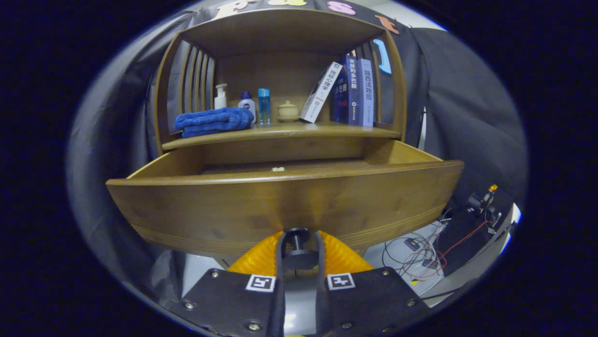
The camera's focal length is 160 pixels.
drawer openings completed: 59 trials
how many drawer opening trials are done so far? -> 59 trials
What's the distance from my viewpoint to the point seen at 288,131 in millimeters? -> About 269 millimeters
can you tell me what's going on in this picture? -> a gripper with orange fingers is in front of a wooden cabinet with an open drawer and a shelf holding books, bottles, a small pot and a blue cloth.
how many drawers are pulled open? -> just one
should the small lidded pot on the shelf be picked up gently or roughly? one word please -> gently
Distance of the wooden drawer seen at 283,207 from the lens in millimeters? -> About 122 millimeters
